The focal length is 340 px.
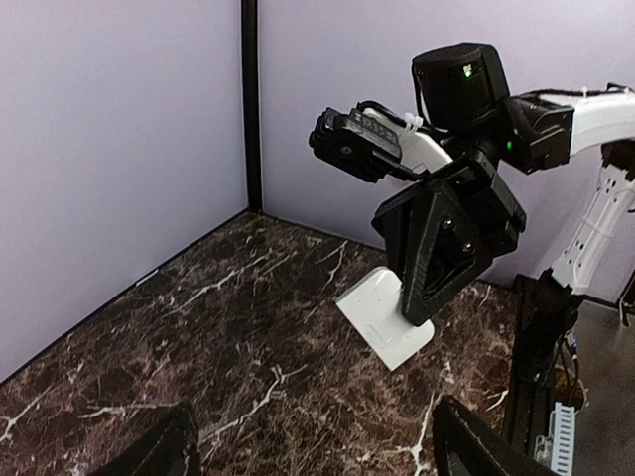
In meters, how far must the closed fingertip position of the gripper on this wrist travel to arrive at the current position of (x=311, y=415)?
0.377

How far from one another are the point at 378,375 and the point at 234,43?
790 millimetres

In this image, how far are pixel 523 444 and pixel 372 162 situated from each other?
1.478 ft

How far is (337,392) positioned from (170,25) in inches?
29.00

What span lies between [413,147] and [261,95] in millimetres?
730

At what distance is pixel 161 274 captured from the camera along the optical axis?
2.222ft

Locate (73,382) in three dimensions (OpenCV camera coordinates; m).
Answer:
(-0.379, 0.230, 0.425)

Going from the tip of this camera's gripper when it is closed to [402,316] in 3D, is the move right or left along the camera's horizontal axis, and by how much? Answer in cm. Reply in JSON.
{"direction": "right", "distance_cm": 4.9}

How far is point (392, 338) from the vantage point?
0.180 metres

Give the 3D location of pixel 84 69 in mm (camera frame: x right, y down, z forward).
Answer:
(-381, -288, 442)

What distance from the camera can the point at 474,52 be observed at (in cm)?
20.8

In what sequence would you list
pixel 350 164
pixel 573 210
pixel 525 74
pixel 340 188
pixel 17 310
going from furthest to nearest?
pixel 340 188, pixel 573 210, pixel 525 74, pixel 17 310, pixel 350 164

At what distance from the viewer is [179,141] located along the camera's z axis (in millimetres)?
689

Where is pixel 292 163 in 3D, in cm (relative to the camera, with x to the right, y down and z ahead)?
(-4.4, -20.1, 88.5)

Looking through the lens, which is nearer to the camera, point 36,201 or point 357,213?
point 36,201

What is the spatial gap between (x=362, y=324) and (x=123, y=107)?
598mm

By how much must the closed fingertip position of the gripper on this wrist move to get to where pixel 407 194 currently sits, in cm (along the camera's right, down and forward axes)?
(6.3, -8.3, 12.5)

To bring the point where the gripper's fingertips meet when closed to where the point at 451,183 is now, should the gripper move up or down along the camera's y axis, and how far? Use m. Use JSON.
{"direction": "up", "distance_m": 0.089}

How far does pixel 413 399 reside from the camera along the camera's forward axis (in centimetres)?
43.9

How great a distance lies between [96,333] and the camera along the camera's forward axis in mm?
519

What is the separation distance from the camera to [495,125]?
0.247 m

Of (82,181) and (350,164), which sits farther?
(82,181)

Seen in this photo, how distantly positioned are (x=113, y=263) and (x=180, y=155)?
27.4cm

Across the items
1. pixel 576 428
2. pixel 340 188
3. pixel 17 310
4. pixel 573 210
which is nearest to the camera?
pixel 576 428

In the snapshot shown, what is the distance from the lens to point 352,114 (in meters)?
0.191

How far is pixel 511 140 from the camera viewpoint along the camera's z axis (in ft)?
0.804

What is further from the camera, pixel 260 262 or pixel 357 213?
pixel 357 213
